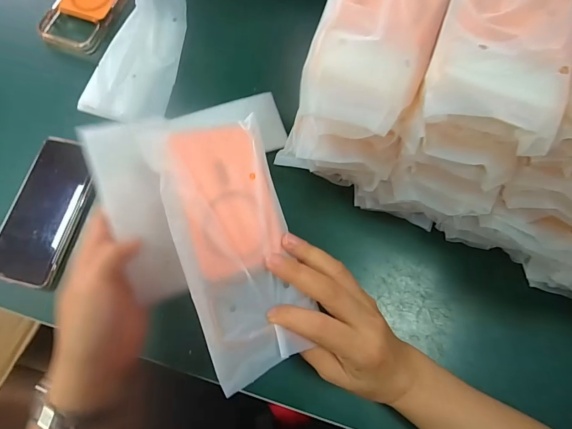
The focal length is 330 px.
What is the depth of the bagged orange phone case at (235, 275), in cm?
25.2
